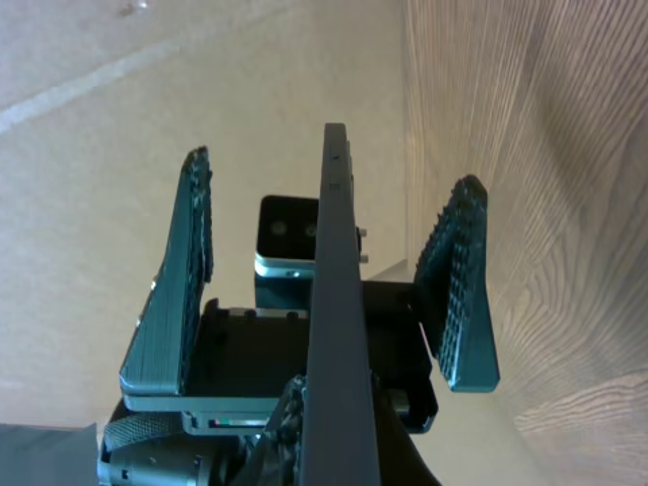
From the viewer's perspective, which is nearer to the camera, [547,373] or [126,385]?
[126,385]

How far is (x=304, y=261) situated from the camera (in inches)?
9.16

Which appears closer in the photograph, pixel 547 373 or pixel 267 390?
pixel 267 390

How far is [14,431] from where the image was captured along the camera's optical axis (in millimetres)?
736

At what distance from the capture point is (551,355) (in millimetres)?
507

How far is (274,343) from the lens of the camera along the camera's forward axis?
17.9 centimetres

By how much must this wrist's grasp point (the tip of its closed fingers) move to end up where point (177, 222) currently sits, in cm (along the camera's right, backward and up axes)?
(-5.0, -4.1, 4.1)

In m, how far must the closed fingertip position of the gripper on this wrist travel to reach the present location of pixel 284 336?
0.093

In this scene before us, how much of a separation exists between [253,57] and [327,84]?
0.305ft

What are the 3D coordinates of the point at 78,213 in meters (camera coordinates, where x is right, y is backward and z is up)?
(-0.245, -0.453, 0.029)

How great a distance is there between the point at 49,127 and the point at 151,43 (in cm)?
11.0

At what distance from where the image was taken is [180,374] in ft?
0.487

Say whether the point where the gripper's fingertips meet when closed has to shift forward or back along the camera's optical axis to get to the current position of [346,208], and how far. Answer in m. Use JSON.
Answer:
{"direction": "forward", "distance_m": 0.023}

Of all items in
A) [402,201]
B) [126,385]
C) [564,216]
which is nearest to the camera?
[126,385]

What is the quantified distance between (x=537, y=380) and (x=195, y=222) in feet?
1.942

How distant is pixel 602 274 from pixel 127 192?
0.450 metres

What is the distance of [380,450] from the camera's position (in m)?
0.062

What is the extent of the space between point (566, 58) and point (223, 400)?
0.923 ft

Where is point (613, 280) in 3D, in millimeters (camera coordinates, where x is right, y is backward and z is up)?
(231, -334, -30)

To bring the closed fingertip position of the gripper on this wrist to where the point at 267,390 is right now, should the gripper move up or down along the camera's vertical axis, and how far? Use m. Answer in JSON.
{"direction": "down", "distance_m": 0.018}

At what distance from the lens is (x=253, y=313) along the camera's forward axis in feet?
0.651

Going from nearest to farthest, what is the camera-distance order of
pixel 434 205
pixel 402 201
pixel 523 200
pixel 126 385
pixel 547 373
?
pixel 126 385
pixel 523 200
pixel 547 373
pixel 434 205
pixel 402 201

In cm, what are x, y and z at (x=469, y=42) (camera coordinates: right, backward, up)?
(12.1, -35.5, 16.7)

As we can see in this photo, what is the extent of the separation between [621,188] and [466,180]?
0.195m

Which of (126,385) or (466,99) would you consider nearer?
(126,385)

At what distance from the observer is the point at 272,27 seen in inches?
15.28

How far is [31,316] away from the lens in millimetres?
539
